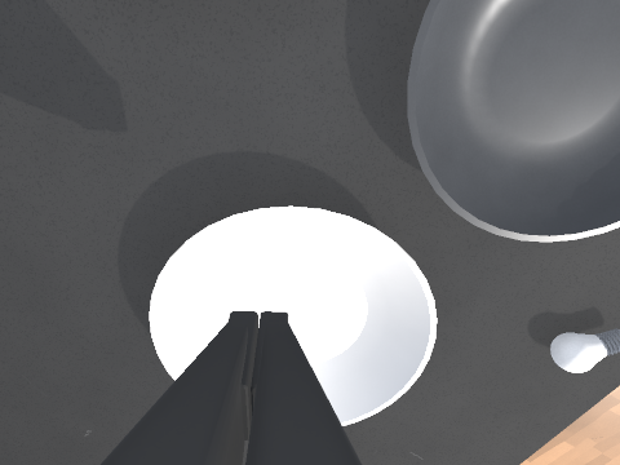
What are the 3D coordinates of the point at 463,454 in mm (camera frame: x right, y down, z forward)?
(105, 152, 268)

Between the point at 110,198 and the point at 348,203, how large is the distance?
0.114 metres

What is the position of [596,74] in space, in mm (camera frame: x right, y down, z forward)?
(114, -63, 156)

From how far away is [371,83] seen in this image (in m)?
0.162

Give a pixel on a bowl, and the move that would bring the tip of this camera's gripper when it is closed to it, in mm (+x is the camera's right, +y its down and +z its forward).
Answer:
[566, 110], offset (122, -83, 42)

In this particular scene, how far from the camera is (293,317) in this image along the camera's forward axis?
0.212 m

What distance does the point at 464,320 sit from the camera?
217 millimetres

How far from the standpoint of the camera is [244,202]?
0.186 meters

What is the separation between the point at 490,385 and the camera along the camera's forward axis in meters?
0.239

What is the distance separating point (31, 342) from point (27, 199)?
9.4cm

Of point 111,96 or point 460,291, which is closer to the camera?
point 111,96

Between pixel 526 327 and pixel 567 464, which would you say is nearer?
pixel 526 327

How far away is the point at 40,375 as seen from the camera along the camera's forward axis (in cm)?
23.9

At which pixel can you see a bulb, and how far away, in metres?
(587, 349), 0.203 metres

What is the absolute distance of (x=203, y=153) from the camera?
17.6cm

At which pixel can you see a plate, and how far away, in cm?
(323, 291), 20.4 cm

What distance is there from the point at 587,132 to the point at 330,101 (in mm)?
110

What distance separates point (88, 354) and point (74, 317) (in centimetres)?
2.8

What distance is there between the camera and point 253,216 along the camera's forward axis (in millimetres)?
163
